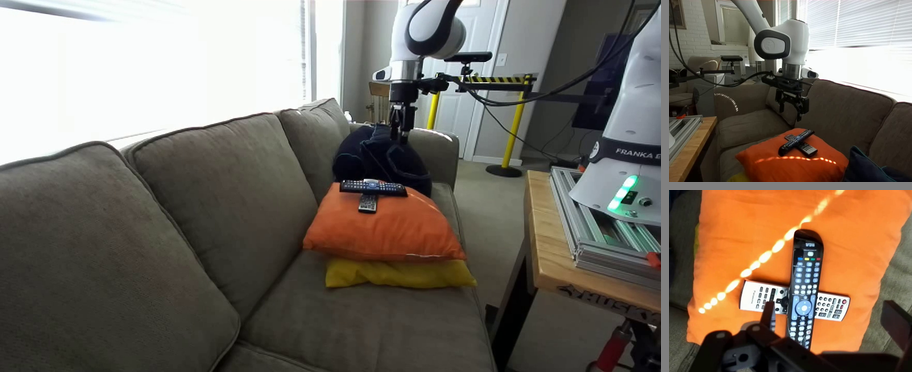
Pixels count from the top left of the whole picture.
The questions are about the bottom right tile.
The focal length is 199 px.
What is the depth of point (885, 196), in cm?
30.8
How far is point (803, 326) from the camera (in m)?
0.295
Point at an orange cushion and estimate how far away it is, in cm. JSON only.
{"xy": [739, 237], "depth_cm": 29.8}
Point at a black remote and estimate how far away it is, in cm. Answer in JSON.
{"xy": [806, 272], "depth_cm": 27.5}
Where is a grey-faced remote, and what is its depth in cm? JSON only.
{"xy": [761, 294], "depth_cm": 31.1}
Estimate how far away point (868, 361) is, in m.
0.090
